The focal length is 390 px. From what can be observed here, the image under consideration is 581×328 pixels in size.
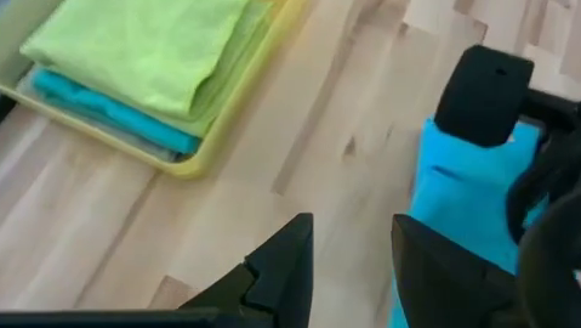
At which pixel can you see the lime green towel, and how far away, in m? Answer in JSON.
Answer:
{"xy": [144, 23], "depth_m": 0.324}

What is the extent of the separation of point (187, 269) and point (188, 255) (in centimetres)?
1.0

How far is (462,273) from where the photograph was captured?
0.222ft

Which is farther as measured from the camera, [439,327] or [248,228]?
[248,228]

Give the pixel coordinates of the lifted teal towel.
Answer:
(460, 193)

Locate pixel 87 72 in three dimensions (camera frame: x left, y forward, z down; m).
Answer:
(0.153, 0.307, -0.070)

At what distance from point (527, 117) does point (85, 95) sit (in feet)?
1.019

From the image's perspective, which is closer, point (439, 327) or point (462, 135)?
point (439, 327)

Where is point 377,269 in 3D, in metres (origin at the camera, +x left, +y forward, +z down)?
(-0.073, 0.323, 0.087)

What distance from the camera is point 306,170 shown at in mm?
347

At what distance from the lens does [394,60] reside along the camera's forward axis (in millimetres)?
389

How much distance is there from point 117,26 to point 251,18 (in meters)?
0.108

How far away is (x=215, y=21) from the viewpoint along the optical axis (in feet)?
1.067

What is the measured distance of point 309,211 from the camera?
1.100ft

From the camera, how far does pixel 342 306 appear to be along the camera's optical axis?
0.312 m

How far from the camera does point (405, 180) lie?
349mm

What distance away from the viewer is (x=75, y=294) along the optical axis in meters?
0.307

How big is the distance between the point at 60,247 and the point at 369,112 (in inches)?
11.15

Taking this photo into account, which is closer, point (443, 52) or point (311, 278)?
point (311, 278)
